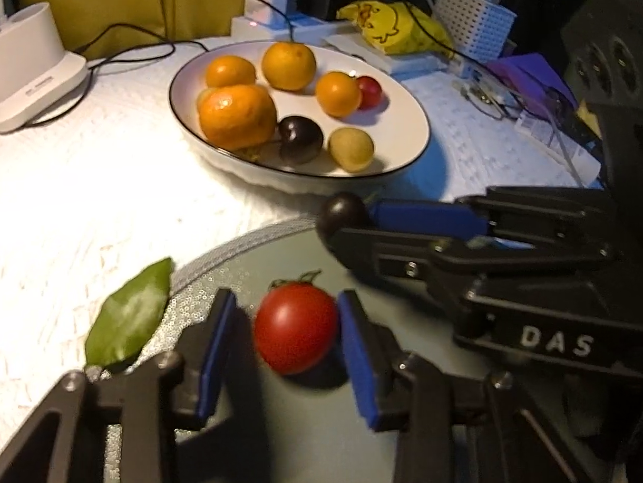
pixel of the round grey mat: [318, 438]
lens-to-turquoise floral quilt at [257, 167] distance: Not found
